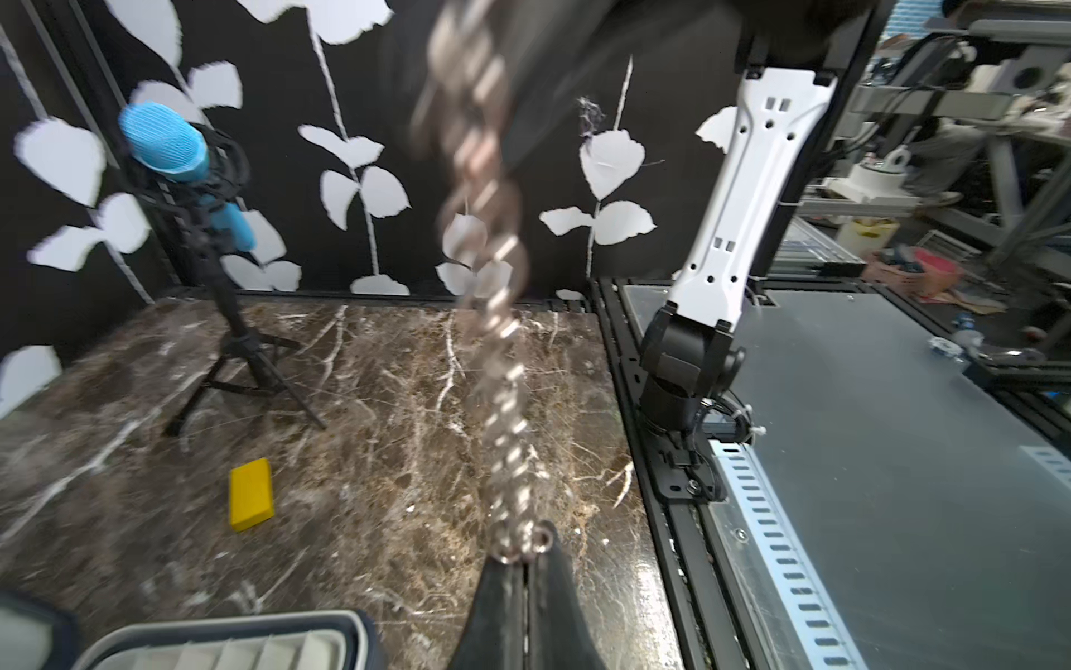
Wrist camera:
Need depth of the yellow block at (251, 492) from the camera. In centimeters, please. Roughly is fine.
Close to 35 cm.
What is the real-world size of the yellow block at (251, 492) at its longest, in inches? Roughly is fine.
Around 2 in long.
